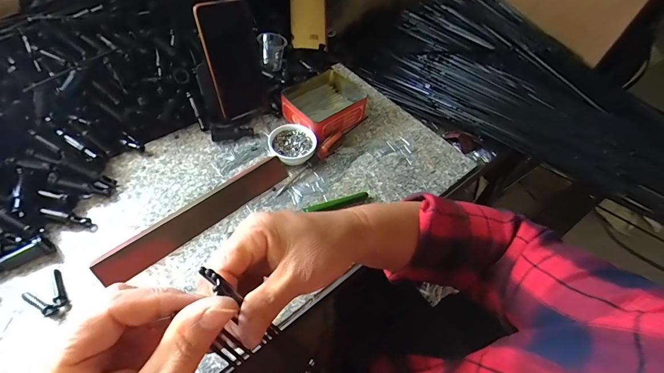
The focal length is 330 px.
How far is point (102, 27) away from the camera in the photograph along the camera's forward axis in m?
0.49

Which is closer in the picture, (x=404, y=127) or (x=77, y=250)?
(x=77, y=250)

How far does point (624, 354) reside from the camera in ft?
0.62

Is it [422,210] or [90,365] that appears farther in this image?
[422,210]

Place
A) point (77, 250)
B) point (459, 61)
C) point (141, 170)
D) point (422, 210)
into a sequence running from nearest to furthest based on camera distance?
point (422, 210) → point (77, 250) → point (141, 170) → point (459, 61)

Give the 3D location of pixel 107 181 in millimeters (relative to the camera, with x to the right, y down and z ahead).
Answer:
(-313, -8, 453)

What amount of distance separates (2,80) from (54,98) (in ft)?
0.19

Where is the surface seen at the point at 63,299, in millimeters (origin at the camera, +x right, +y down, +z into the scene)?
(-297, 125, 360)

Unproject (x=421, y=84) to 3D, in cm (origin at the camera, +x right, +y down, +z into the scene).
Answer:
(17.9, -20.2, 64.6)

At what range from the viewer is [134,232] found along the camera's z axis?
0.43m

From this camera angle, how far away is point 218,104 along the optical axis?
1.682 feet

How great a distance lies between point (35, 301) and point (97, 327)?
12.62 inches

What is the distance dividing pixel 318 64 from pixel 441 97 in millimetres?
269

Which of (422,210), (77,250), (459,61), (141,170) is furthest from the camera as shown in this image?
(459,61)

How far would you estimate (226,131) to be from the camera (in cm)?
51.7

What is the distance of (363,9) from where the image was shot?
80.5 cm

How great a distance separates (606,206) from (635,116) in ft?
0.67

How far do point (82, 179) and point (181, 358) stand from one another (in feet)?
1.32

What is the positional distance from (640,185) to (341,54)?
584 mm

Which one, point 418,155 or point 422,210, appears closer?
point 422,210

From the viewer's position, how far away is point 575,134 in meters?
0.50

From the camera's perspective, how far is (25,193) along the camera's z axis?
1.354 feet

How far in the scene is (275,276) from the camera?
203 mm
